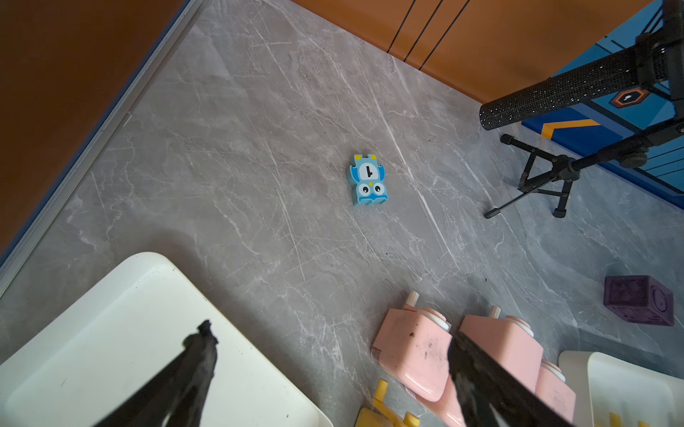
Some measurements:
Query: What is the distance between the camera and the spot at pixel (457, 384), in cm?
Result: 9.2 cm.
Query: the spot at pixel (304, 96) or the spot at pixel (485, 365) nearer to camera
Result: The spot at pixel (485, 365).
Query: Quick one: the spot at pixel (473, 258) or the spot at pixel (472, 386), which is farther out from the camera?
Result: The spot at pixel (473, 258).
